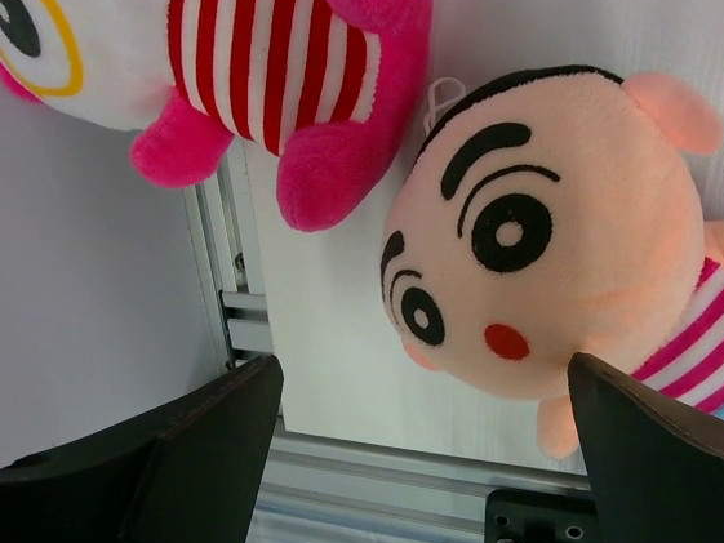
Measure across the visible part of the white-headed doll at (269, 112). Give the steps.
Actual span ~ 15.1 cm
Edges: (60, 112), (414, 112)
Span in pixels = 414 - 60 = 354 px
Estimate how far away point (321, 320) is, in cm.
27.9
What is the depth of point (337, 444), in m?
0.313
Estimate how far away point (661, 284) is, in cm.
14.0
